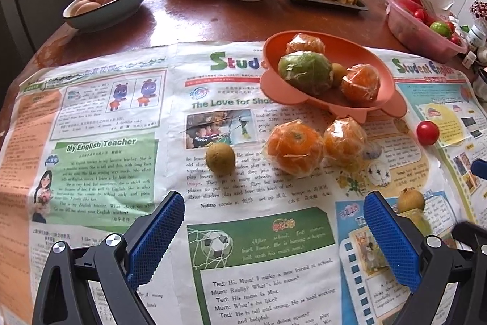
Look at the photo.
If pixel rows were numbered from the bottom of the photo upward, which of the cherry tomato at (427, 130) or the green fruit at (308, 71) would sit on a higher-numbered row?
The green fruit.
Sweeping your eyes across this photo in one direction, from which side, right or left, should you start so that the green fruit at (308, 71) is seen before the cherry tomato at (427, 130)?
Left.
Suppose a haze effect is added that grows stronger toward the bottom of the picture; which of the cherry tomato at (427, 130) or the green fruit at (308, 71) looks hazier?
The cherry tomato.
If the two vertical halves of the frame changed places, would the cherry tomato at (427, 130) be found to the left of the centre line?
Yes.
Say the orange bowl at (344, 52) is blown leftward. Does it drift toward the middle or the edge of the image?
The middle.
